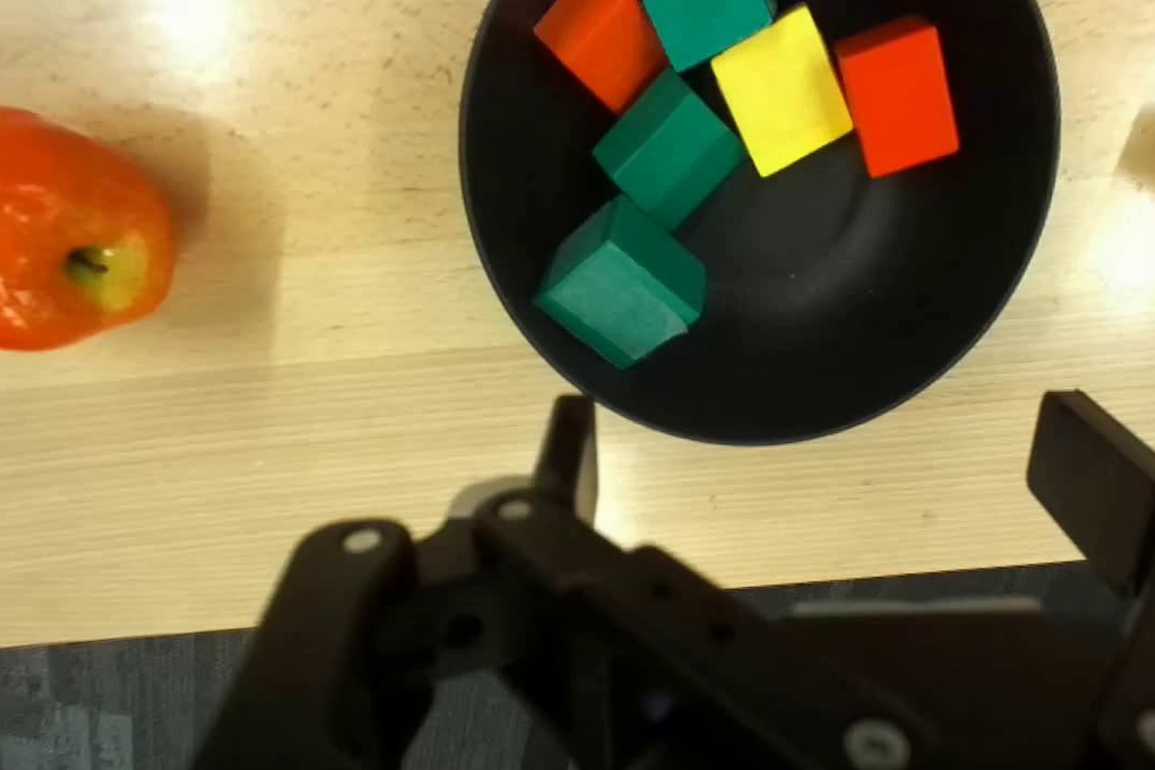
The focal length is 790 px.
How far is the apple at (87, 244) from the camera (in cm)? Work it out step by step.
True size ~ 6.4 cm
Edge pixels: (87, 138), (87, 337)
Size in pixels = 337 - 138 = 199 px
Depth = focal length * true size / size in pixels = 790 * 6.4 / 199 = 25.4 cm
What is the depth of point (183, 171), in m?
0.299
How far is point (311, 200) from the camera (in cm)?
30.2
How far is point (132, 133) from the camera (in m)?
0.294
